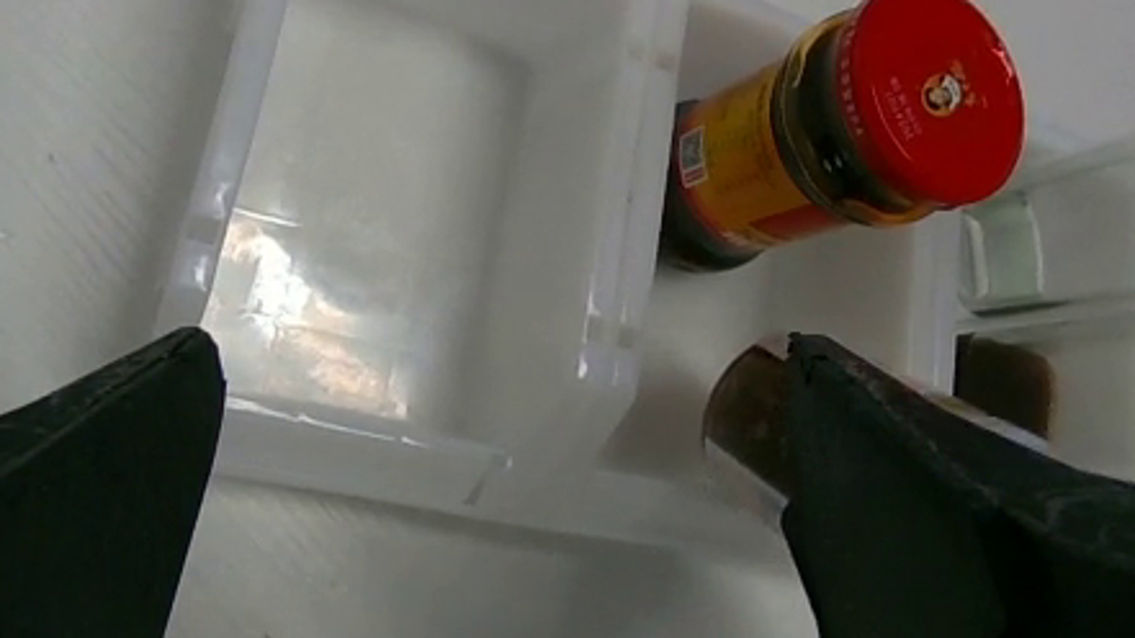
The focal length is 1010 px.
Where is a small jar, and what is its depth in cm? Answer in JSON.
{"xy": [889, 117], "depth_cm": 26.9}
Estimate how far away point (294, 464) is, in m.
0.29
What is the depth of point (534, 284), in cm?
32.0
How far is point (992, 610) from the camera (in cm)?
8.0
